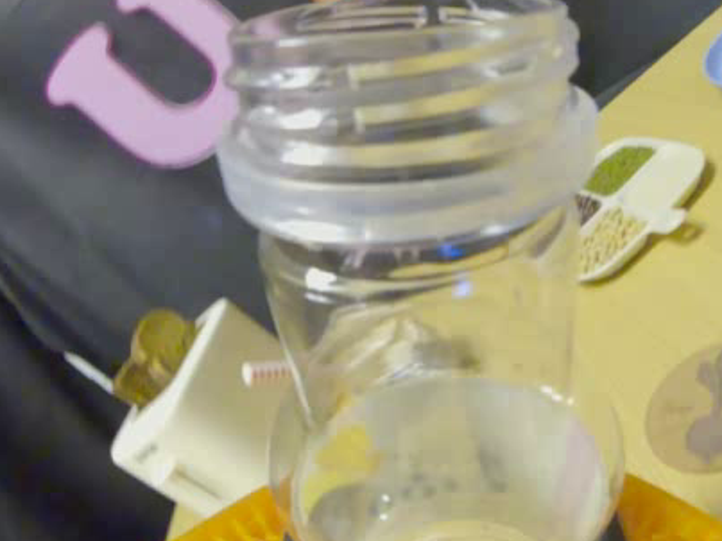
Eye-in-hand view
Prompt: The small white box at 194,420 is how far from the small white divided dish at 633,205 in inches?
Response: Roughly 15.1 inches.

Prompt: The spot at pixel 22,237 is how far from the spot at pixel 369,493 in inches?
Response: Roughly 34.3 inches.

Prompt: The spot at pixel 54,412 is how far from the spot at pixel 681,337 in inches?
Response: Roughly 32.0 inches.

Prompt: The spot at pixel 335,330 is how far from the spot at pixel 108,369 in inches?
Response: Roughly 34.6 inches.

Prompt: Looking at this photo, is the spot at pixel 663,257 or the small white box at 194,420 farther from where the picture was taken?
Response: The small white box at 194,420.

Prompt: What is the depth value of the small white divided dish at 633,205 in inches?
Response: 15.9 inches.

Prompt: camera distance: the spot at pixel 681,337 less than the spot at pixel 22,237?
Response: Yes

